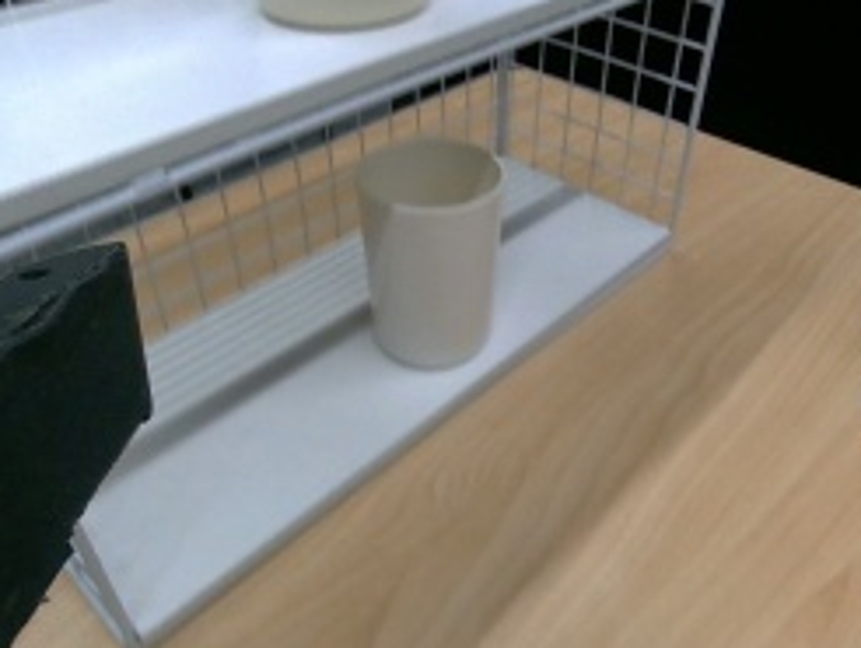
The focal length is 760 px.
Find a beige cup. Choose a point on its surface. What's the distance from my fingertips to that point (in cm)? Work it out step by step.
Where the fingertips would meet: at (519, 301), depth: about 11.2 cm
Beige cup: at (428, 180), depth: about 39.9 cm
Ahead = object depth - fingertip depth = 39.9 - 11.2 = 28.7 cm
Right of the fingertips: about -2.2 cm
Down from the fingertips: about -5.8 cm
Straight-line distance = sqrt(ahead^2 + right^2 + down^2) = sqrt(28.7^2 + (-2.2)^2 + (-5.8)^2) = 29.4 cm
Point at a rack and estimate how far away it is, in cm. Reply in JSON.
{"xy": [50, 96], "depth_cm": 23.7}
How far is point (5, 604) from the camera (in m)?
0.067
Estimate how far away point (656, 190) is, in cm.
57.8
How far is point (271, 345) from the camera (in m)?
0.419
